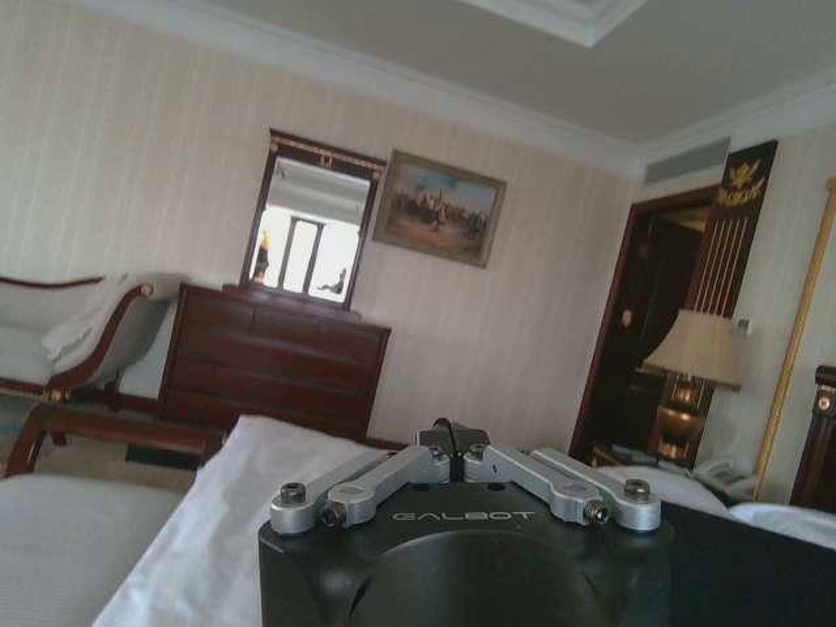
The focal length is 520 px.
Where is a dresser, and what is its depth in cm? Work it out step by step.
Pixel: (301, 365)
Endpoints: (170, 347), (375, 388)
Size in pixels = √((375 - 170)² + (388 - 347)²) = 209 px
Actual size ≈ 113.2 cm
Distance from the camera = focal length × actual size / size in pixels = 520 × 113.2 / 209 = 281.6 cm
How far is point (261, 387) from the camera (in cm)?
285.8
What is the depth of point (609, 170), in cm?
367.7
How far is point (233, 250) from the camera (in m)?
3.21
